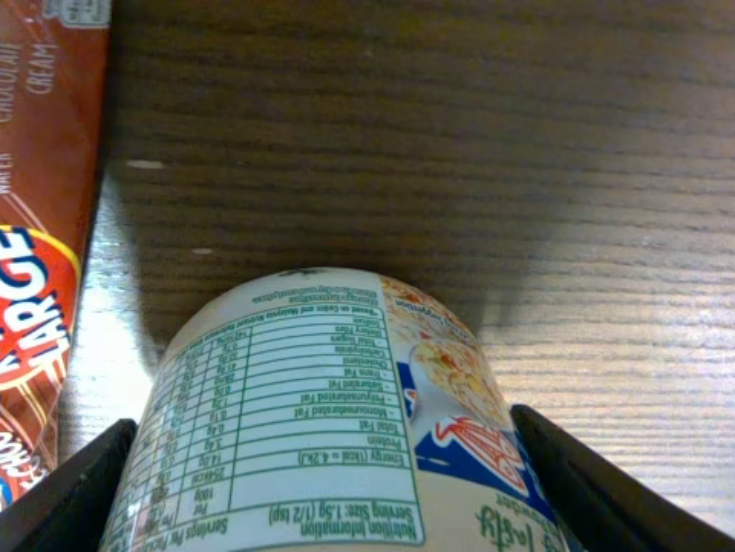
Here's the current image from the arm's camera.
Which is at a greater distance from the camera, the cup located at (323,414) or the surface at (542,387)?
surface at (542,387)
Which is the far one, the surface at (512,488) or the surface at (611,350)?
surface at (611,350)
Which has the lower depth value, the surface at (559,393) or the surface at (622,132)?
surface at (622,132)
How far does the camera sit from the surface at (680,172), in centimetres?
9.2
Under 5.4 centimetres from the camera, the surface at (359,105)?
no
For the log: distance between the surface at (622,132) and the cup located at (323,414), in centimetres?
6.6
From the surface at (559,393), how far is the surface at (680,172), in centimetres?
5.7
